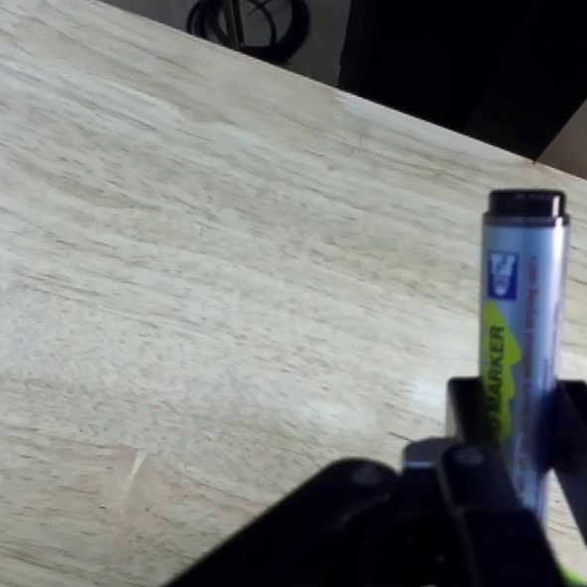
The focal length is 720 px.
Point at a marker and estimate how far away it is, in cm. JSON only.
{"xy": [522, 274], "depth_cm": 15.7}
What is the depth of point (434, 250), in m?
0.342
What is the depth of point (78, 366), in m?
0.306
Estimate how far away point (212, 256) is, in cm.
32.5
